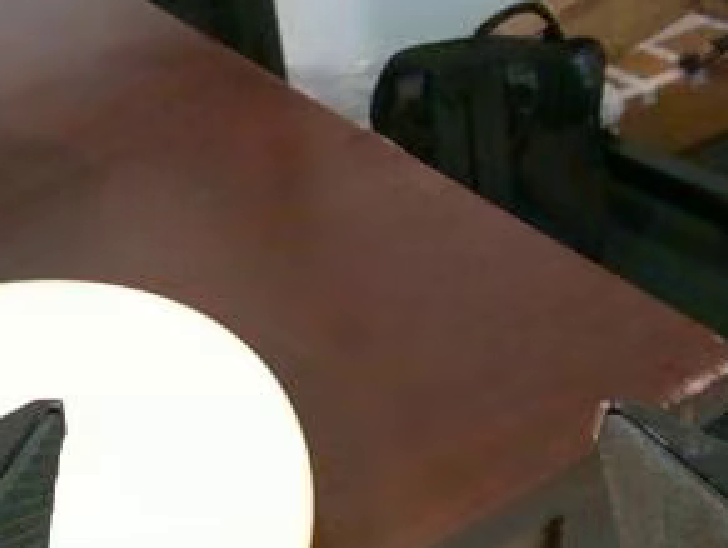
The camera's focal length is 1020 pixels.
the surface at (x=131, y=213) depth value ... 37.5 centimetres
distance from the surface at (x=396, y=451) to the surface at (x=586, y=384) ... 5.4 centimetres
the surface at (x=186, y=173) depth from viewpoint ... 39.6 centimetres
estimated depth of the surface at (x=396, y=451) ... 26.2 centimetres
